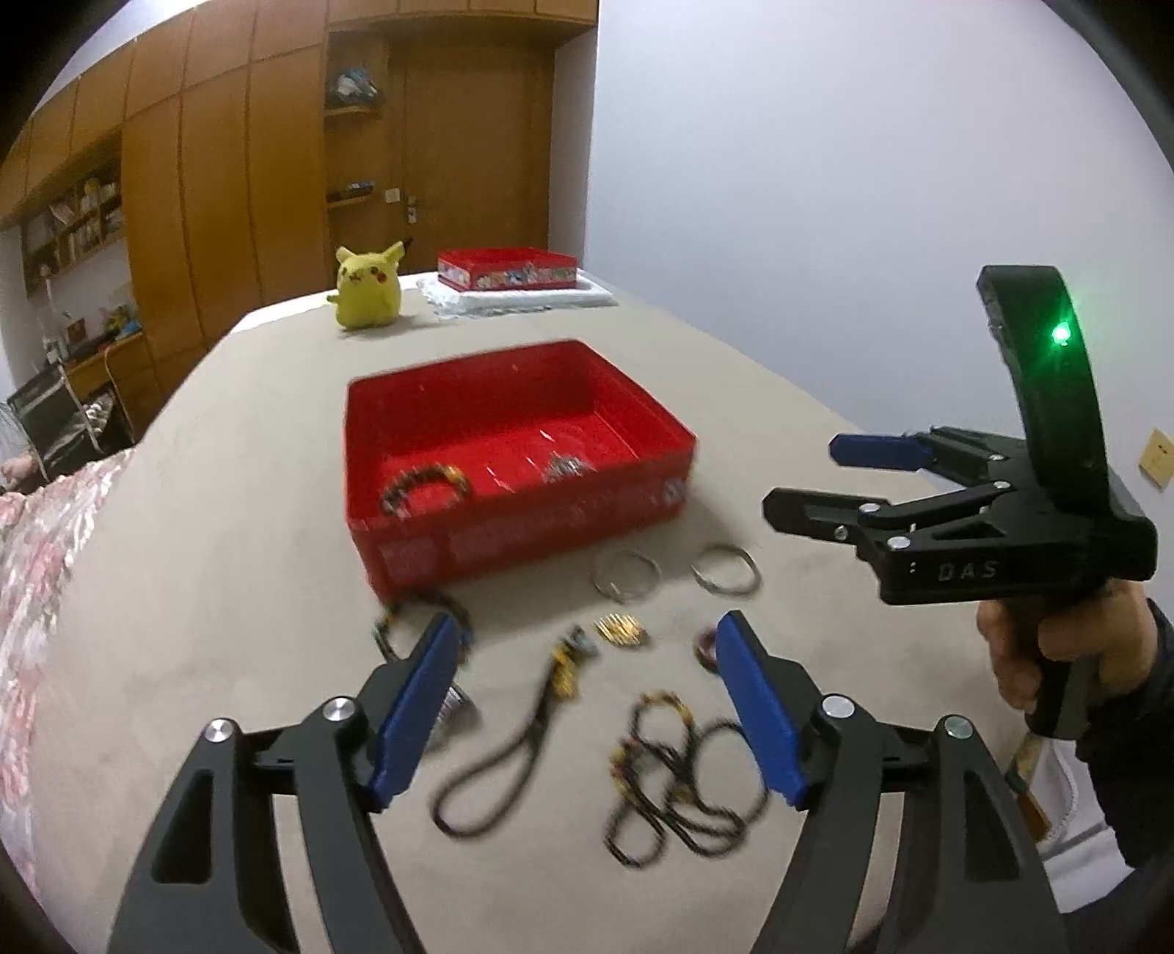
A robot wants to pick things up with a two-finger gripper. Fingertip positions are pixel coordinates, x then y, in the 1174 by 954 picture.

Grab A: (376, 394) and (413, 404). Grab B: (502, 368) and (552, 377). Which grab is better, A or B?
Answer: A

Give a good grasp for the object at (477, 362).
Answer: [[338, 508], [377, 487]]

